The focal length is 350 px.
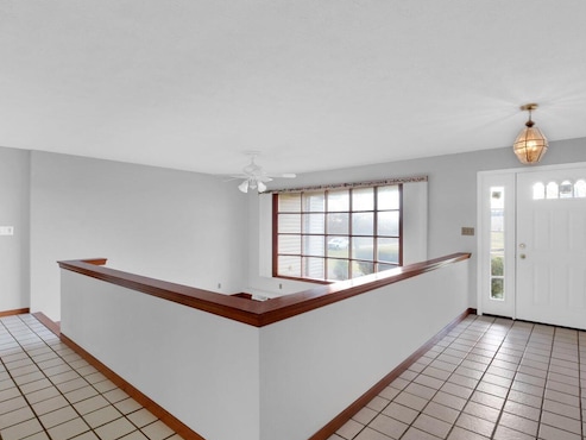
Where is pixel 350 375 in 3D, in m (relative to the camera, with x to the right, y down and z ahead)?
(0.36, 1.00, 2.28)

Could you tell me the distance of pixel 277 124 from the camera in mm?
3550

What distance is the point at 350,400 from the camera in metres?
2.28

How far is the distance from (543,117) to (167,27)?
3.41m

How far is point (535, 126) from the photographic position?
3837mm

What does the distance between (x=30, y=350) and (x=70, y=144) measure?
7.96ft

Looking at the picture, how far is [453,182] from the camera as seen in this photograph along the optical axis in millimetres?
5138

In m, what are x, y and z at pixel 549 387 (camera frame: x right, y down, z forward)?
(1.95, 1.28, 2.84)

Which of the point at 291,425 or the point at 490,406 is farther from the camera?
the point at 490,406

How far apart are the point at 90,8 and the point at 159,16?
313 millimetres

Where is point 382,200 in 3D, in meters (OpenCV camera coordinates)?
(1.44, -0.32, 5.91)

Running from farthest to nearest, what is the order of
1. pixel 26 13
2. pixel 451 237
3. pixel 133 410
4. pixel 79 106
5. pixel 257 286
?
pixel 257 286 > pixel 451 237 > pixel 79 106 > pixel 133 410 > pixel 26 13

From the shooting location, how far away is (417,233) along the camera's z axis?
5420 millimetres

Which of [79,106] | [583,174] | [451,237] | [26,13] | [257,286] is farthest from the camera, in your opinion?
[257,286]

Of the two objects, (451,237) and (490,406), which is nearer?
(490,406)

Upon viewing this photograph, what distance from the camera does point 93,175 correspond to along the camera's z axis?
200 inches

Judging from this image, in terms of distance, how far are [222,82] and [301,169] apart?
3.90 meters

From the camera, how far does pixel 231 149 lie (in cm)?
463

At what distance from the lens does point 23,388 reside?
247 cm

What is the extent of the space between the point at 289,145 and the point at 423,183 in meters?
2.17

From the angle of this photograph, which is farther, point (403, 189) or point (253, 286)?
point (253, 286)

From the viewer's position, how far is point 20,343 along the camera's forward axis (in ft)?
11.1

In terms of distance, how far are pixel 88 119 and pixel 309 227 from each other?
14.7 ft
